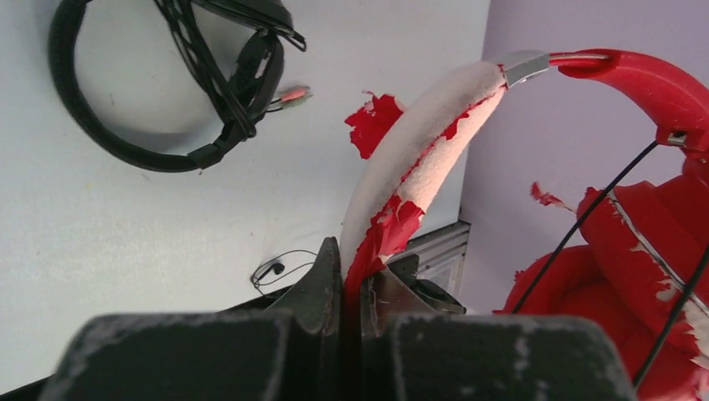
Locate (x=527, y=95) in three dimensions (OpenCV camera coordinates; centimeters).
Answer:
(34.2, -20.8, 70.8)

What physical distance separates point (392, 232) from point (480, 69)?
0.05 meters

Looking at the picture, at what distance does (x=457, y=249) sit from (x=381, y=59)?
1.626 ft

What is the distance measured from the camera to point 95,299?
32.6 centimetres

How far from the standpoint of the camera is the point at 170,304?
37.8 cm

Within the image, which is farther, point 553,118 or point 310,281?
point 553,118

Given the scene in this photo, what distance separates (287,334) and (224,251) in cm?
40.3

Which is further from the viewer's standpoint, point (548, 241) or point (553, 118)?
point (548, 241)

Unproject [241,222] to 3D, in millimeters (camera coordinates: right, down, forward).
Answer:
(-129, 26, 414)

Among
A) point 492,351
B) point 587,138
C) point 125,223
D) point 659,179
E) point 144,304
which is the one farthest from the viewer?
point 587,138

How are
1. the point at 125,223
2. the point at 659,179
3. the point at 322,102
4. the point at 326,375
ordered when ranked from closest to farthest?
1. the point at 326,375
2. the point at 125,223
3. the point at 322,102
4. the point at 659,179

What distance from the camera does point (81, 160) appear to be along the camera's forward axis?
11.55 inches

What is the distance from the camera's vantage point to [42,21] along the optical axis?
25.8 centimetres

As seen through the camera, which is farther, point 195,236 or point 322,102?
point 322,102

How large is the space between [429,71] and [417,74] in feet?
0.12

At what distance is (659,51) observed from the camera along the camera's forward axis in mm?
563

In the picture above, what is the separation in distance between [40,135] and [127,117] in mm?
60

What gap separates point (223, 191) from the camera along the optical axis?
0.39 meters

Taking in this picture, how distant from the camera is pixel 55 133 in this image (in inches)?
10.92

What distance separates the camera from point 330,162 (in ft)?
1.60

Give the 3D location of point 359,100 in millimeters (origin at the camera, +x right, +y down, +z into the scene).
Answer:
(6, -138, 497)

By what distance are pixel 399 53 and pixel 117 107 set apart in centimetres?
37.8

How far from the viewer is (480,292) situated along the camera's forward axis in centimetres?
85.1
